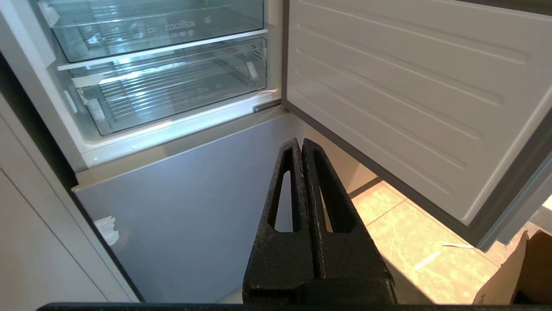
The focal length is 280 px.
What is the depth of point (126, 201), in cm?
64.7
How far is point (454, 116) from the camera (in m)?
0.398
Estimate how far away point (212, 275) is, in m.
1.011
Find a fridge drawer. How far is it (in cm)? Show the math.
Position in the image: (102, 28)
Edges: (53, 30), (249, 30)
Span in the image = 249 − 53 = 196 px
Actual span ≈ 39.0 cm
Depth = focal length × actual span / span in the image = 280 × 39.0 / 196 = 55.7 cm
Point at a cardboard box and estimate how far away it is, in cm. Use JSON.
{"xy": [520, 283], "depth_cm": 86.8}
